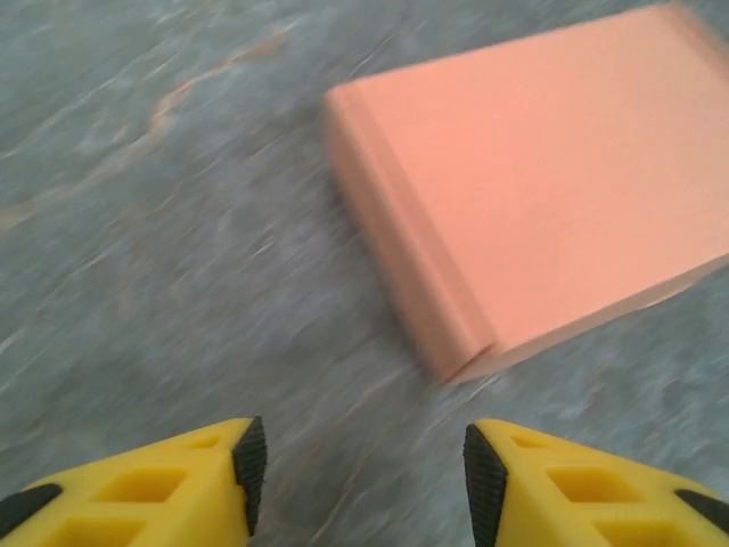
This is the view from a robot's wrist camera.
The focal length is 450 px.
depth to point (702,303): 17.3 centimeters
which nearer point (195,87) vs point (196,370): point (196,370)
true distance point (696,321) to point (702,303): 0.9 centimeters
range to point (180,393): 14.6 centimeters
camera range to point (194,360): 15.1 centimeters
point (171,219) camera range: 17.3 centimeters
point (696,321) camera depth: 16.9 centimeters
